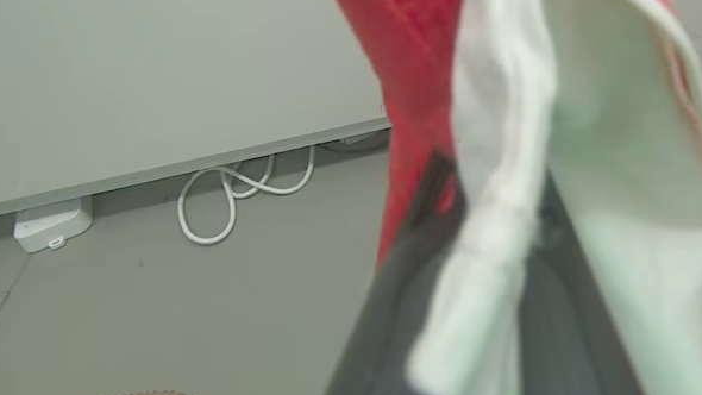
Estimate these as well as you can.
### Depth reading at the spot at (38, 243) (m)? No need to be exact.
0.93 metres.

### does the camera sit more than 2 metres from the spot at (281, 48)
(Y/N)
N.

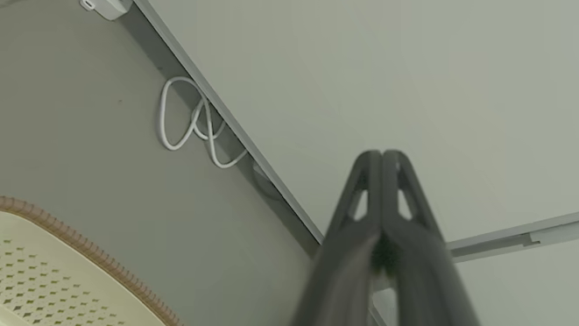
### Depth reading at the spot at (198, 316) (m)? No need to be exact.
0.73 metres.

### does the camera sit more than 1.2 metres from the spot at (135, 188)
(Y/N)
N.

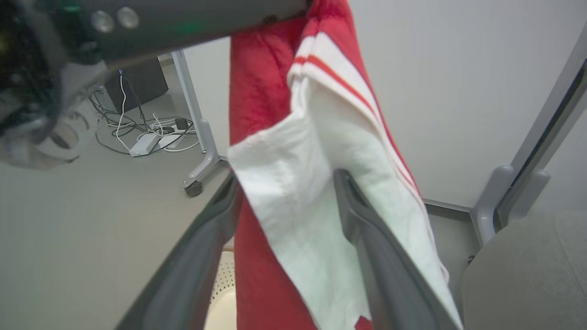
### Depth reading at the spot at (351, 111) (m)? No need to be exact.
0.08 metres.

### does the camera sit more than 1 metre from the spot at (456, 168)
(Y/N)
N.

